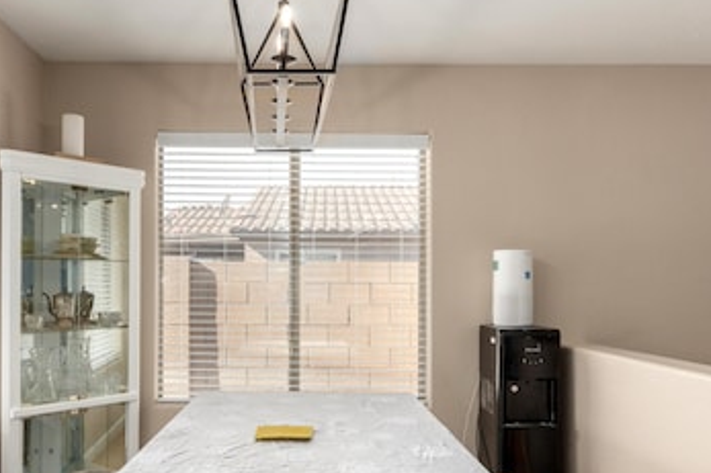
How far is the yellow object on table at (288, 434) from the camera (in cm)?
195.0
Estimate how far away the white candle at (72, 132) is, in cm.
310.2
